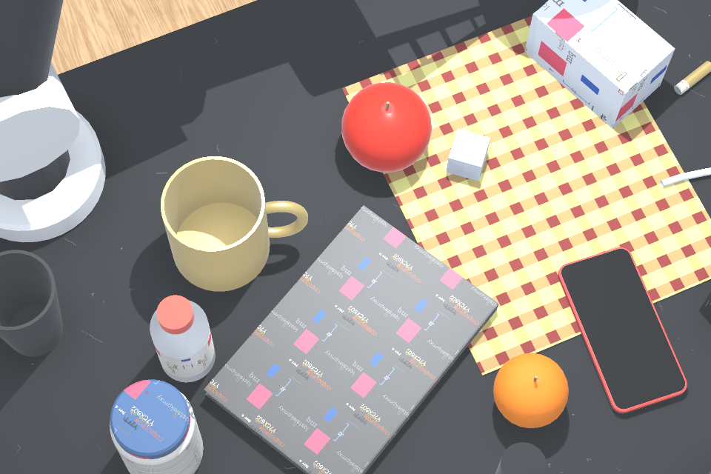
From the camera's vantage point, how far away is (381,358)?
1339 mm

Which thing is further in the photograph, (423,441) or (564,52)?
(564,52)

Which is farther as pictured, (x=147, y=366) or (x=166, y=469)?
(x=147, y=366)

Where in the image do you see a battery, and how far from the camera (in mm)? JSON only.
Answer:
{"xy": [693, 78], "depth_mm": 1459}

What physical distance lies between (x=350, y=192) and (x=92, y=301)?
25.9 centimetres

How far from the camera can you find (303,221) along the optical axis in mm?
1348

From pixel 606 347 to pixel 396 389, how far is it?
7.59 inches

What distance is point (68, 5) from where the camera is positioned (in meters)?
2.334

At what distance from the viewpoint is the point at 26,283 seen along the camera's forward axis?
1.332 metres

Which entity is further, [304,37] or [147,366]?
[304,37]

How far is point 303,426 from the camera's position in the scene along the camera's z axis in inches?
51.74

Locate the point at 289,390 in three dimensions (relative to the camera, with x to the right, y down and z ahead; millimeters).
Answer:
(-58, 135, 1327)

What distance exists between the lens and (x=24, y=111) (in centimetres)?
120.6

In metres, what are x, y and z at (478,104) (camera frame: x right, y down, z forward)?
(0.119, -0.127, 1.456)

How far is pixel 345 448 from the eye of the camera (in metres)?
1.307

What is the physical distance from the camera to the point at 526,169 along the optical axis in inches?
56.27

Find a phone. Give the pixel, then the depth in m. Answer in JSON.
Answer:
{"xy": [622, 330], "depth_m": 1.359}

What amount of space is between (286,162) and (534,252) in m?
0.248

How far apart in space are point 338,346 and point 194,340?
0.141 meters
